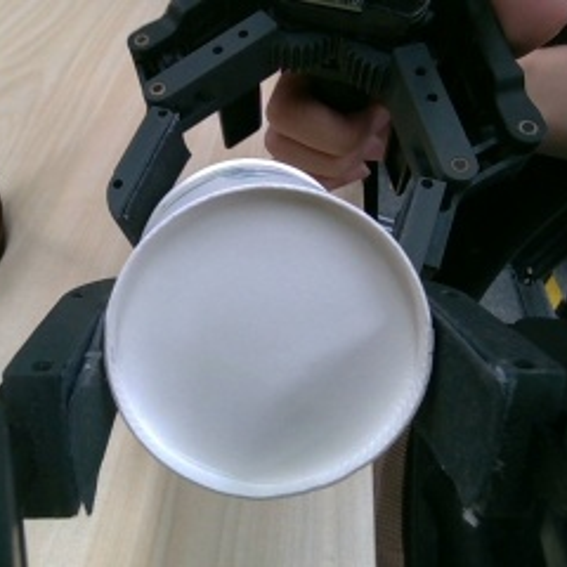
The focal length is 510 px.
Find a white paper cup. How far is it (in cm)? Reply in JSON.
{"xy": [270, 331], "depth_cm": 8.3}
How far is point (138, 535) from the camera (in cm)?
18.4
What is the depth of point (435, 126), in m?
0.145
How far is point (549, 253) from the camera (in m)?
1.285
